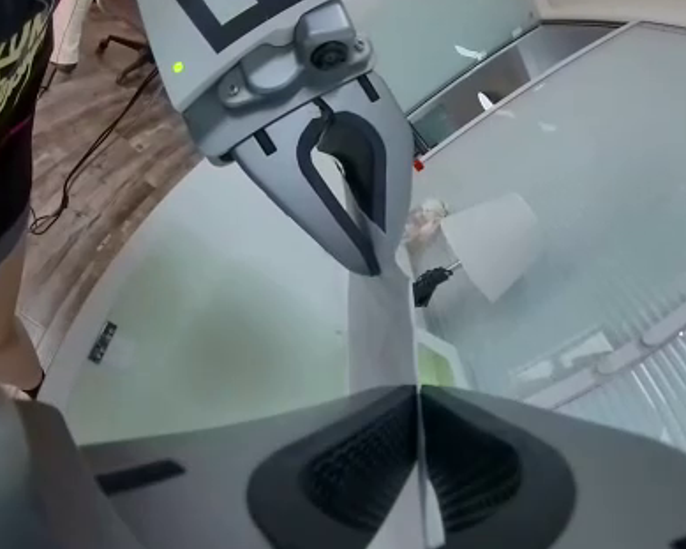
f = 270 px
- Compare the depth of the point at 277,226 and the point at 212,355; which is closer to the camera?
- The point at 212,355 is closer.
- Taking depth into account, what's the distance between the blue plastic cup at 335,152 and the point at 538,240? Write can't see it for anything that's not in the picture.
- can't see it
